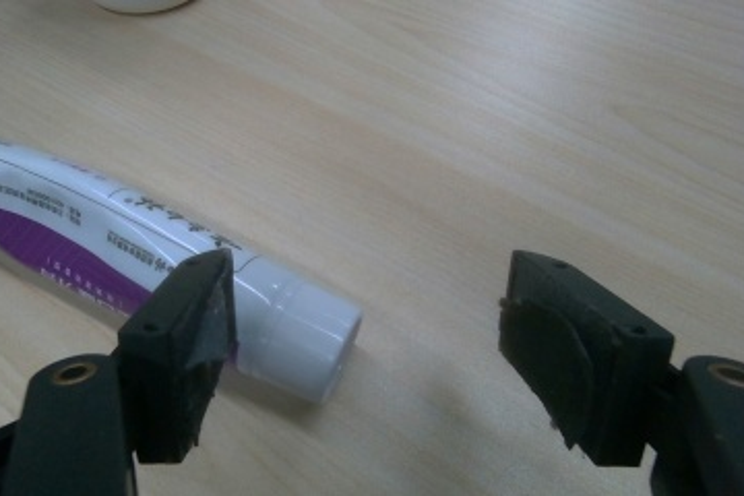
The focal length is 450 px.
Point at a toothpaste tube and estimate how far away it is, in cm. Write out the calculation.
Pixel: (89, 232)
Opposite edges: (90, 299), (140, 194)
Size in pixels = √((140 − 90)² + (299 − 194)²) = 116 px
True size ≈ 3.4 cm
Depth = focal length × true size ÷ size in pixels = 450 × 3.4 ÷ 116 = 13.2 cm
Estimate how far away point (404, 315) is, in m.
0.14
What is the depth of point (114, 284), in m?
0.12
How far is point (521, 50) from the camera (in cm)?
19.8
